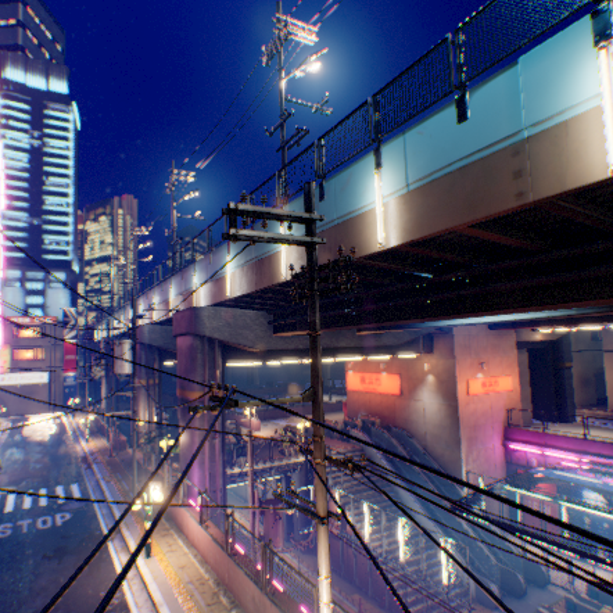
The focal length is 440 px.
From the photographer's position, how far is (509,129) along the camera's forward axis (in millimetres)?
8011

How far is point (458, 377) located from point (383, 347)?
17.9 ft

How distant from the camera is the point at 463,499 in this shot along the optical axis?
18143 millimetres

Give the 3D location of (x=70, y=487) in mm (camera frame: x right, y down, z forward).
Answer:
(-13178, 10081, 24031)

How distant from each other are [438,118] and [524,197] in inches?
110

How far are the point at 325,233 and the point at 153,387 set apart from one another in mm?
25622

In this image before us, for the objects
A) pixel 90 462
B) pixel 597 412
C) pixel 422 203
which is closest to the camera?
pixel 422 203

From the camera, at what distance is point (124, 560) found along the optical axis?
15.2 meters

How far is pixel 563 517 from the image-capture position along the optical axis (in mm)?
23601

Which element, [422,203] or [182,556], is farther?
[182,556]

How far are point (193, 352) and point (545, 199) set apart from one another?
693 inches

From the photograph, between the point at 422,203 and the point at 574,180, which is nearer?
the point at 574,180

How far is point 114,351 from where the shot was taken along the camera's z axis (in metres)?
22.1

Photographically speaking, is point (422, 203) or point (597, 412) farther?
point (597, 412)

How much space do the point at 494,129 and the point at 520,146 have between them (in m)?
0.67

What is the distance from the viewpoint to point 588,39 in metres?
6.92

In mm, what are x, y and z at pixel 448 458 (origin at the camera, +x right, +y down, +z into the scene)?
(9412, 10150, 29902)

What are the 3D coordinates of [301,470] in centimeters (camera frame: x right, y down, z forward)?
(-37, 1072, 2878)

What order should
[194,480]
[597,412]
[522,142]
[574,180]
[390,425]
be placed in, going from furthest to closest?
[597,412] → [390,425] → [194,480] → [522,142] → [574,180]

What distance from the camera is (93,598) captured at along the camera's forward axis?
12925mm

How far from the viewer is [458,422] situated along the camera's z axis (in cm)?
2927

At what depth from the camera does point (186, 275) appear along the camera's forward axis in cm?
2520

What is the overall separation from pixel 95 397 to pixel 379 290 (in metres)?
72.4
